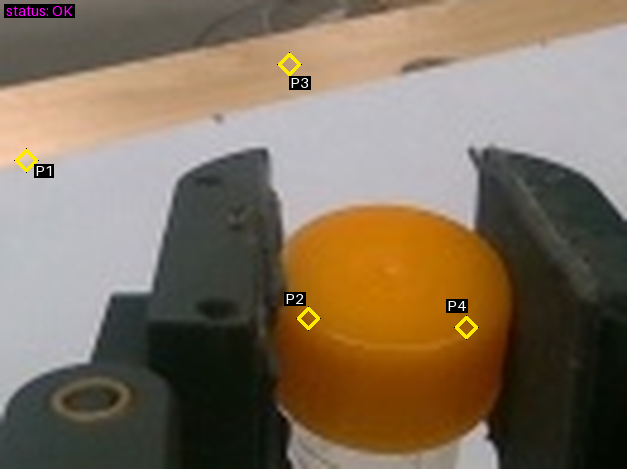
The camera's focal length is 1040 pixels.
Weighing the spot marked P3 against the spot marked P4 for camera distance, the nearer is the spot marked P4.
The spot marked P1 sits 47.2 cm from the camera.
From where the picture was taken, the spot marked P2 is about 9.3 cm away.
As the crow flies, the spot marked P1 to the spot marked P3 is 16.6 cm.
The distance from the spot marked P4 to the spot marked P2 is 1.4 cm.
